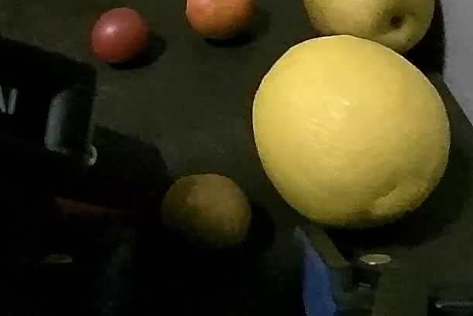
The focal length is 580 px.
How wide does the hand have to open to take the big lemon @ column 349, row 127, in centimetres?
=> 5.6 cm
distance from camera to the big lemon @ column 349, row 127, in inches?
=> 5.9 in
